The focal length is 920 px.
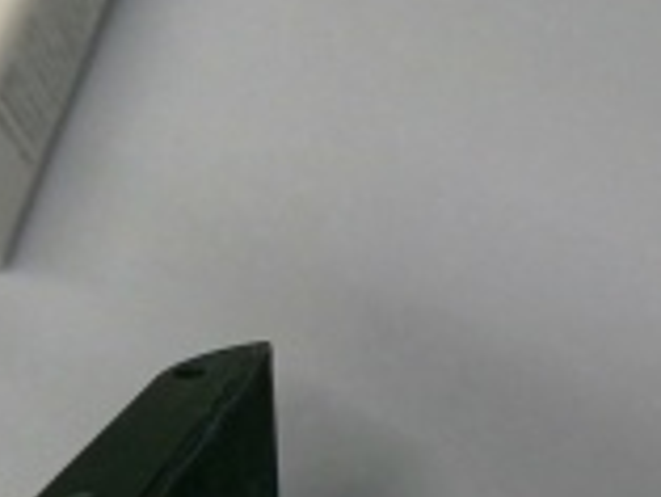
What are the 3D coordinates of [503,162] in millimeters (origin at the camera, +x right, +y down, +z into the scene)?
(26, -13, 136)

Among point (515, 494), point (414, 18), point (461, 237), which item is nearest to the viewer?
point (515, 494)

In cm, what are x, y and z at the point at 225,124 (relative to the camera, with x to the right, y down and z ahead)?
(-1.5, -1.9, 14.7)

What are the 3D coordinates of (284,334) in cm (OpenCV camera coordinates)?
(-0.6, 1.2, 12.5)

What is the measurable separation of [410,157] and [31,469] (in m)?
0.067

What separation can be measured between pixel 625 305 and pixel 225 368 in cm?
6.0

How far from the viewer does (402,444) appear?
11.4cm

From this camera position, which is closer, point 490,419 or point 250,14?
point 490,419

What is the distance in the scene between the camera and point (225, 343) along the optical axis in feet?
0.411

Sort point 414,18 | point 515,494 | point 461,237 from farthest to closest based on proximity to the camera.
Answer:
point 414,18
point 461,237
point 515,494

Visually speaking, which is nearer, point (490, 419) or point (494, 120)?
point (490, 419)

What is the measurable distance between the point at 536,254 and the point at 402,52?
0.144 ft

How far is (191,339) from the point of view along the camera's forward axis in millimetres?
126

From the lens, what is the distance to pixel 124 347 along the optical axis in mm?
127

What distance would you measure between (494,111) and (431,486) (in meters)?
0.061

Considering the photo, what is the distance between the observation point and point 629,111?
13.9cm

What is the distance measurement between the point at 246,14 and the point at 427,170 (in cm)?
4.5

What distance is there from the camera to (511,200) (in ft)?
0.434

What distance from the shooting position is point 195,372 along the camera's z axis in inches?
3.43

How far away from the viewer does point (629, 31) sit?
14.8 cm

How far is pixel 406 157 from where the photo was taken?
139 millimetres

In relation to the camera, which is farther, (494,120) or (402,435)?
(494,120)
